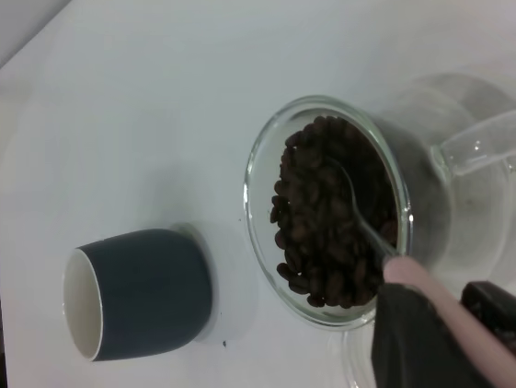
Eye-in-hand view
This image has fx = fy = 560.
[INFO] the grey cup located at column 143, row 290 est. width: 115 mm
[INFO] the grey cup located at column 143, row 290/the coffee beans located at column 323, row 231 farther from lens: the grey cup
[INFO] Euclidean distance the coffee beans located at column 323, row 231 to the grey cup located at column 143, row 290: 193 mm
